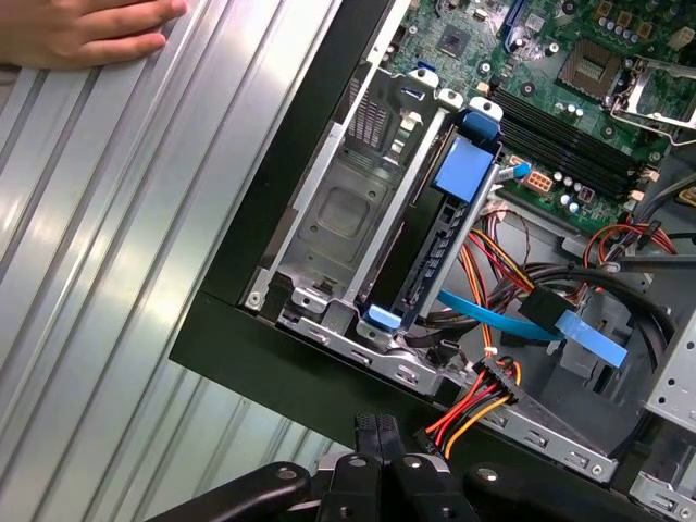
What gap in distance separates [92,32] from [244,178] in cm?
16.1

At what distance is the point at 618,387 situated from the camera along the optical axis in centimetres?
33.2

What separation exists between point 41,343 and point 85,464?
11.3 cm

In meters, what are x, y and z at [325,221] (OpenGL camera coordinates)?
(-0.019, 0.038, -0.364)

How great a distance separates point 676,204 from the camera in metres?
0.361

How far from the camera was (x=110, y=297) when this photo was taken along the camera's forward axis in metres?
0.370

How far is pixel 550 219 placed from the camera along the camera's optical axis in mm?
358

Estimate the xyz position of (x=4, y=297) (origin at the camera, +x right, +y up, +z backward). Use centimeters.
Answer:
(-29.6, -2.6, -36.6)

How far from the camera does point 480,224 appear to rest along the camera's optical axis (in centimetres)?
35.4

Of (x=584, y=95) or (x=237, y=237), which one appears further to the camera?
(x=584, y=95)

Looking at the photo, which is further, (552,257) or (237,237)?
(552,257)

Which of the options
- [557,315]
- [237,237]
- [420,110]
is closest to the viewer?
[557,315]

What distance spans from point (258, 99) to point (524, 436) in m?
0.321

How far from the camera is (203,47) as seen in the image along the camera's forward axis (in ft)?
1.197

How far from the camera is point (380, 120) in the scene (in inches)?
11.01

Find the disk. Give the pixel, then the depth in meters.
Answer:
(435, 243), 0.214 meters

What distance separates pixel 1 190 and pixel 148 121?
139mm

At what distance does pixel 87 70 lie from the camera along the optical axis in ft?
1.190
